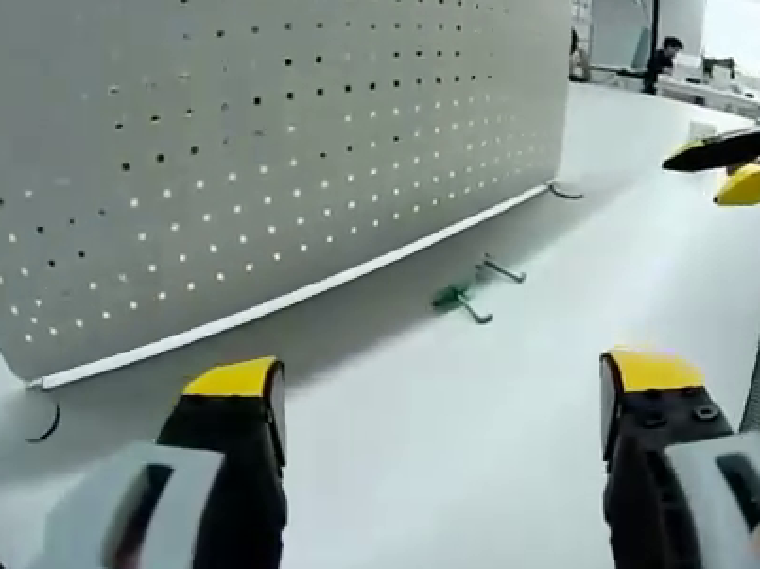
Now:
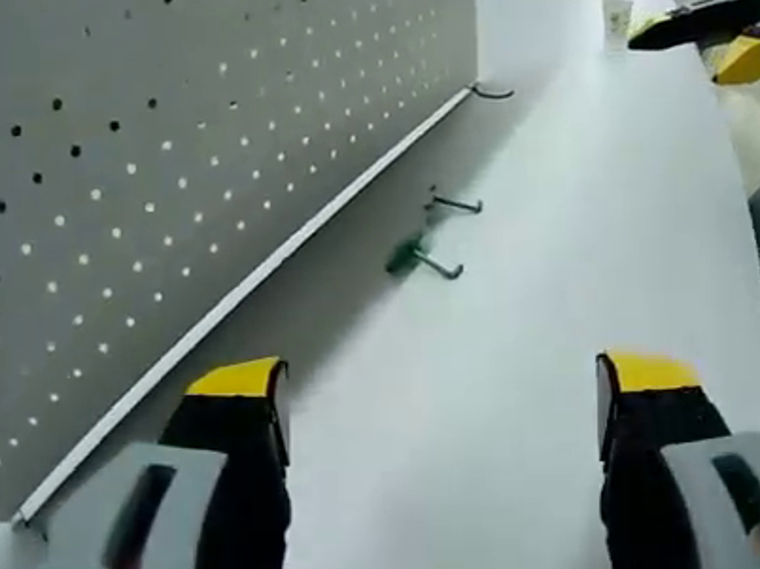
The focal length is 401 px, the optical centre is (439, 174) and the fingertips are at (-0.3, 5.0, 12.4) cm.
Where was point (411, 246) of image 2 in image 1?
[456, 291]
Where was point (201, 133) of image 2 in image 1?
[291, 168]
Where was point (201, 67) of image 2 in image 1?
[310, 117]
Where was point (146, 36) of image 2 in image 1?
[271, 85]
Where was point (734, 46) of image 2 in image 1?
[739, 171]
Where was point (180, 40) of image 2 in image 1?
[301, 94]
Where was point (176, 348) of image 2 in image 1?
[224, 321]
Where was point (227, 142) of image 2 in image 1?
[311, 181]
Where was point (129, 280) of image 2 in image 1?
[202, 256]
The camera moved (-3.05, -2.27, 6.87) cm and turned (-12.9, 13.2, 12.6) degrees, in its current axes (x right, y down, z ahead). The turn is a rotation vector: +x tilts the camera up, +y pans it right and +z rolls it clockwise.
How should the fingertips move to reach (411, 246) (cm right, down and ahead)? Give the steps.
Match in image 1: (456, 291)
Lens distortion: too large to triangulate
Depth by eye ≈ 28.4 cm
Right of the camera ≈ -2.1 cm
Down from the camera ≈ 5.2 cm
Offset = (right, down, depth) - fingertips = (-2.1, 5.2, 28.4) - (-0.3, 5.0, 12.4) = (-1.8, 0.2, 16.0) cm
Between the fingers? no
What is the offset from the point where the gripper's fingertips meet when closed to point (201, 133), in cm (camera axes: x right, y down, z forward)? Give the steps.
Match in image 1: (291, 168)
Lens distortion: too large to triangulate
Depth by eye ≈ 20.6 cm
Right of the camera ≈ -14.1 cm
Down from the camera ≈ -2.5 cm
Offset = (right, down, depth) - fingertips = (-14.1, -2.5, 20.6) - (-0.3, 5.0, 12.4) = (-13.8, -7.5, 8.2) cm
Between the fingers? no
